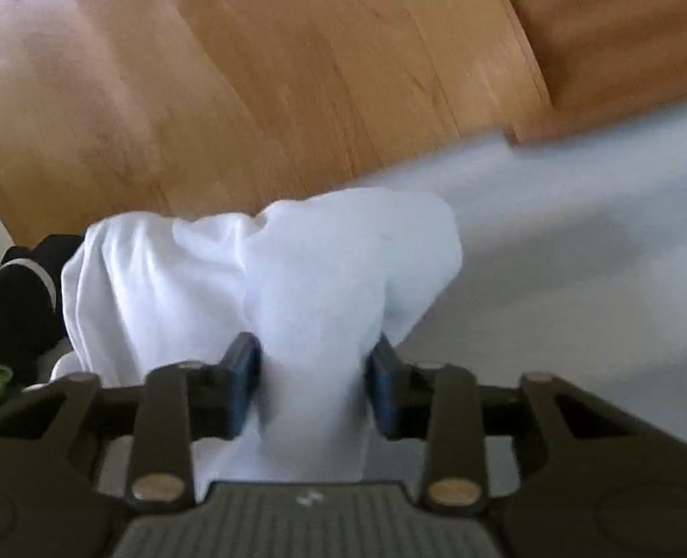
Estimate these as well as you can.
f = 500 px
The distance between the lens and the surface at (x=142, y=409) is 7.6 centimetres.
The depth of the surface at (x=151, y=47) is 40.9 centimetres.
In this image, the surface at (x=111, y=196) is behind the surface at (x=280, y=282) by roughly 38.5 centimetres.
